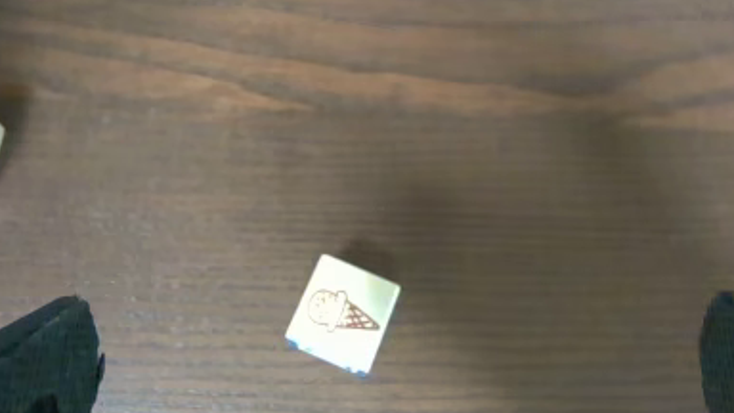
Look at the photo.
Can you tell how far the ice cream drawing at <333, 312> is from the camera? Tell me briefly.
20.7 cm.
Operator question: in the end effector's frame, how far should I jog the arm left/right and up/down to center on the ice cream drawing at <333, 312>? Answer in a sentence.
Move the gripper 1.9 cm to the left and 7.4 cm down.
